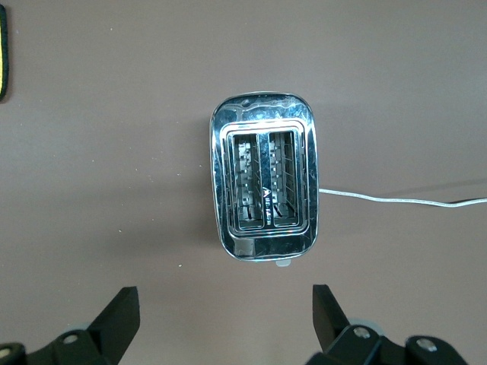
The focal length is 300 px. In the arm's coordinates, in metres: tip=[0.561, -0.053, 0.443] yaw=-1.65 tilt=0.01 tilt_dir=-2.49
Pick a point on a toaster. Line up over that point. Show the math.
Toaster: pixel (265, 186)
Going straight down, the gripper lands at: (235, 202)
Gap right in the image ≈ 0.046 m
Gap up in the image ≈ 0.021 m
Image right, in the arm's axes = (cos(yaw), sin(yaw)) = (cos(-1.65), sin(-1.65)) = (-0.079, -0.997)
Image up, in the arm's axes = (-sin(yaw), cos(yaw)) = (0.997, -0.079)
Move = gap right × image right + gap up × image up = 0.046 × (-0.079, -0.997) + 0.021 × (0.997, -0.079) = (0.017, -0.048) m
New position = tip + move = (0.561, -0.053) + (0.017, -0.048) = (0.578, -0.101) m
Length of the move = √(0.017² + (-0.048)²) = 0.051 m
Already lined up (within 0.02 m)? 0.051 ≥ 0.02, so no
